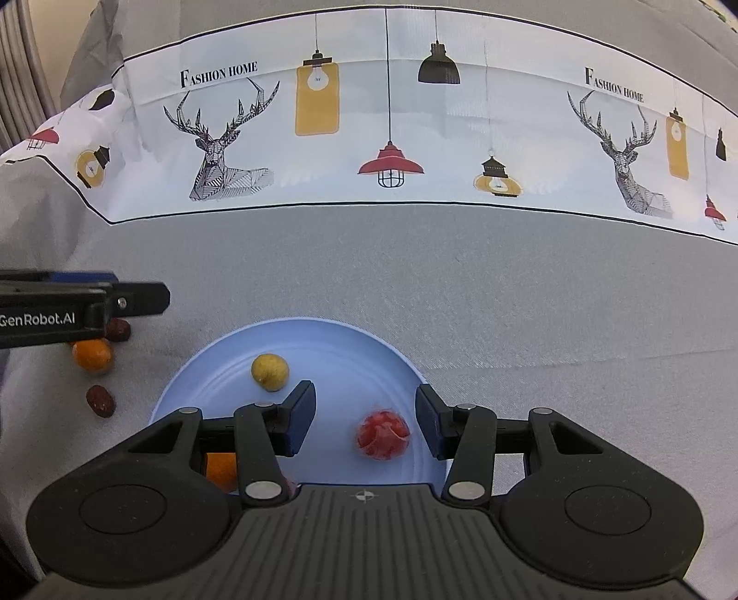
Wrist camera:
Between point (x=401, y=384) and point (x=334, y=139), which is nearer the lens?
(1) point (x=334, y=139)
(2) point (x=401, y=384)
2
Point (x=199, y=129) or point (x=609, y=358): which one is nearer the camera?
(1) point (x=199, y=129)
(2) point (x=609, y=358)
2
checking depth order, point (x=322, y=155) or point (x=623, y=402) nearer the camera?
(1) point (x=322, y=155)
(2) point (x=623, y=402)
2
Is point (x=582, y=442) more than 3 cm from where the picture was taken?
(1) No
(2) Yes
2
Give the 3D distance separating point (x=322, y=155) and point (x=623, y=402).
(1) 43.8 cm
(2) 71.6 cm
1
